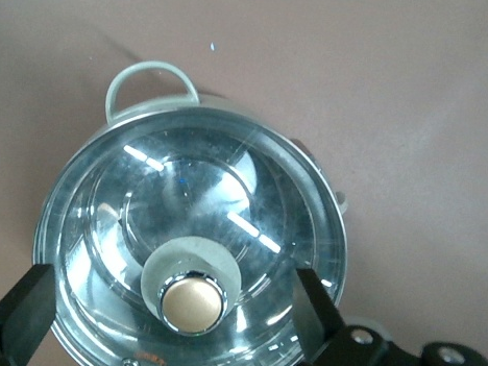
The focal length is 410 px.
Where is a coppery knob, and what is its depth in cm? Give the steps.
Location: (192, 300)
Edge pixels: (161, 305), (223, 305)
Size in the image = 223 − 161 = 62 px
Physical size ≈ 3.9 cm
Distance from the camera = focal length × physical size / size in the image = 410 × 3.9 / 62 = 25.8 cm
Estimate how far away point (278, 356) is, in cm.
31.9
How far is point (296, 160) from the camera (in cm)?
29.7
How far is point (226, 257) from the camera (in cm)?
27.4
